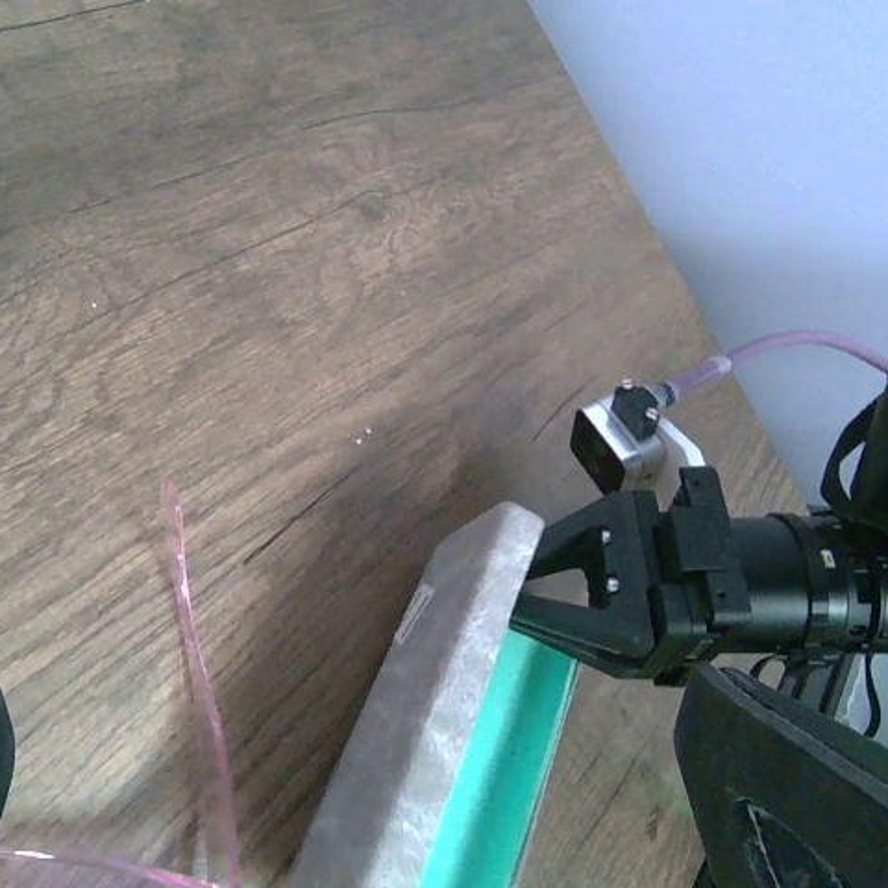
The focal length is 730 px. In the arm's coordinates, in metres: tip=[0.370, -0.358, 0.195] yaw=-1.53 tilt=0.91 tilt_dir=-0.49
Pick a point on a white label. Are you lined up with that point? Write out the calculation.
White label: pixel (426, 591)
Spot straight below the gripper: (44, 698)
Gap right in the picture ≈ 0.142 m
Gap up in the picture ≈ 0.041 m
Picture right, in the arm's axes = (cos(yaw), sin(yaw)) = (cos(-1.53), sin(-1.53)) = (0.041, -0.999)
Picture up, in the arm's axes = (-sin(yaw), cos(yaw)) = (0.999, 0.041)
Move = gap right × picture right + gap up × picture up = 0.142 × (0.041, -0.999) + 0.041 × (0.999, 0.041) = (0.047, -0.140) m
Target = tip + move = (0.370, -0.358) + (0.047, -0.140) = (0.417, -0.498) m
Length of the move = √(0.047² + (-0.140)²) = 0.148 m
Lined up (within 0.02 m)? 0.148 ≥ 0.02, so no
